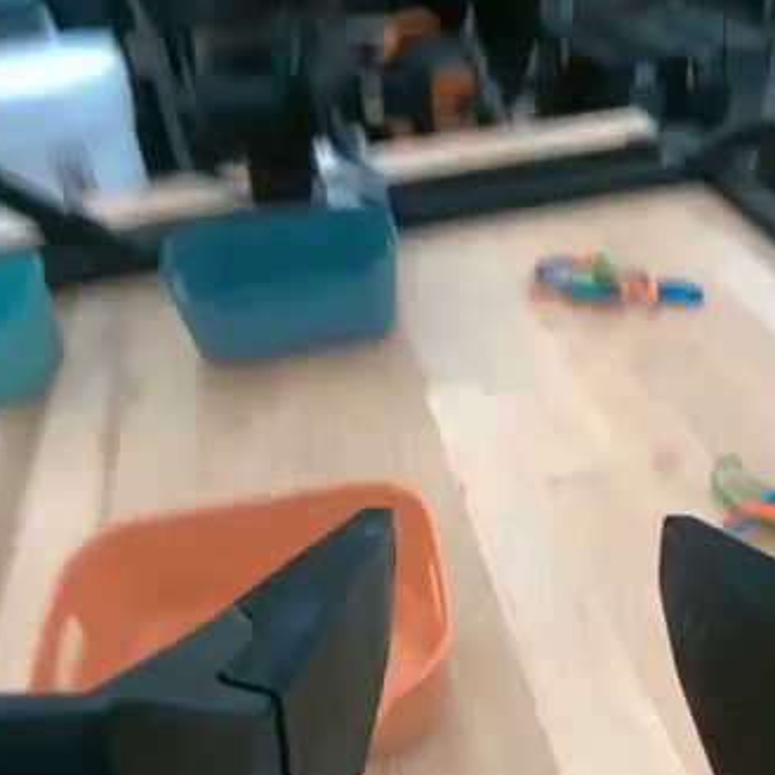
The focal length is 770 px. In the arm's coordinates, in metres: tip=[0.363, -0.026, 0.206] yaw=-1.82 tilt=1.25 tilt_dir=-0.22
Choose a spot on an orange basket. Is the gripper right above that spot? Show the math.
Orange basket: at (163, 568)
Where the gripper would land: below the image
Error right in the image: about -0.161 m
Error up in the image: about 0.146 m
Image right, in the arm's axes = (cos(yaw), sin(yaw)) = (cos(-1.82), sin(-1.82)) = (-0.247, -0.969)
Image up, in the arm's axes = (-sin(yaw), cos(yaw)) = (0.969, -0.247)
Move = error right * image right + error up * image up = -0.161 * (-0.247, -0.969) + 0.146 * (0.969, -0.247) = (0.181, 0.120) m
New position = tip + move = (0.363, -0.026) + (0.181, 0.120) = (0.544, 0.094) m
Length of the move = sqrt(0.181^2 + 0.120^2) = 0.217 m
Lined up (within 0.02 m)? 0.217 >= 0.02, so no
